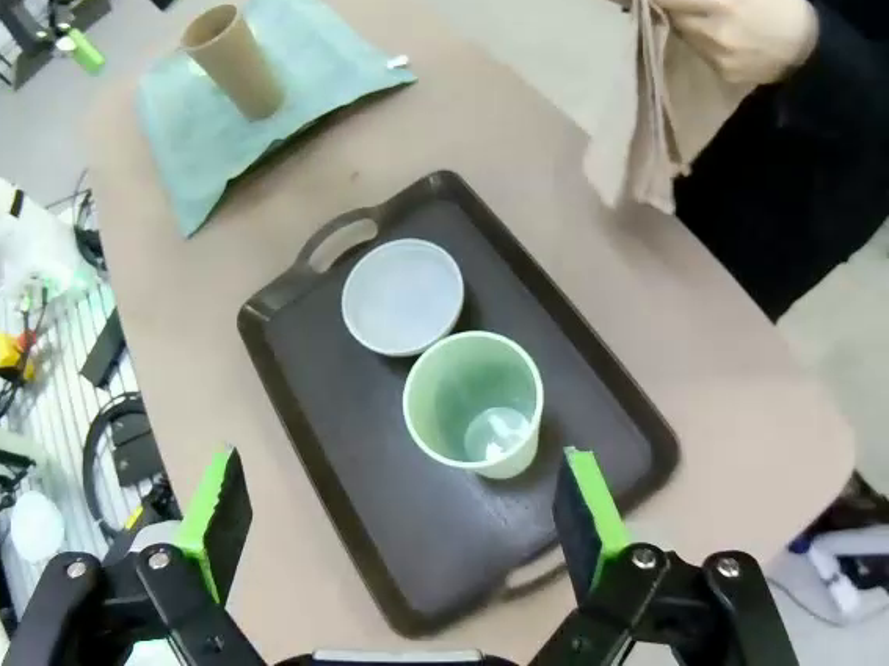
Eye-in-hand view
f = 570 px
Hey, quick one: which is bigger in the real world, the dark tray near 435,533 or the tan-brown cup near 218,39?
dark tray
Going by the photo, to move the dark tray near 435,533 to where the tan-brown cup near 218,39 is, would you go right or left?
left
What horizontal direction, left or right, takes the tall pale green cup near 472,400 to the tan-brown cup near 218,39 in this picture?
left
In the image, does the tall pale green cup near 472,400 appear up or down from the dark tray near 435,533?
up
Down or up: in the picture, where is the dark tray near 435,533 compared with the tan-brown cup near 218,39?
down
